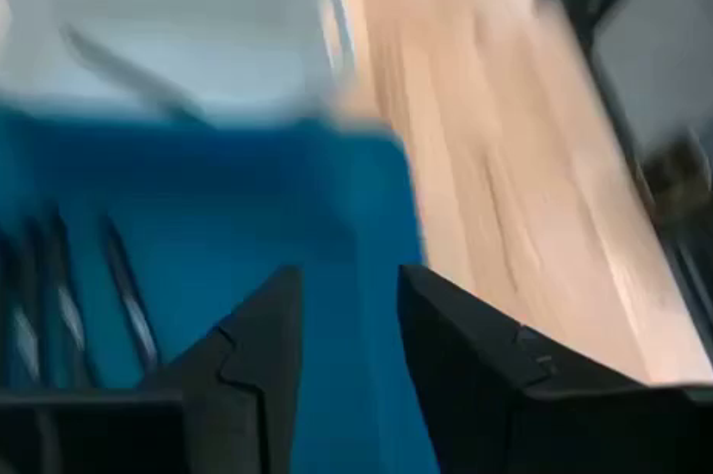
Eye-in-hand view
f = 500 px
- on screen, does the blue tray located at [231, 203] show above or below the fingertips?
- In the frame, the blue tray located at [231, 203] is above the fingertips.
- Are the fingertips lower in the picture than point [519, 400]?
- No.
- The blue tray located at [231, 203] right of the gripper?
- No.
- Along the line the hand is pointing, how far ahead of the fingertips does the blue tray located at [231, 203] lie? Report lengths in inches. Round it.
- About 7in, forward only.
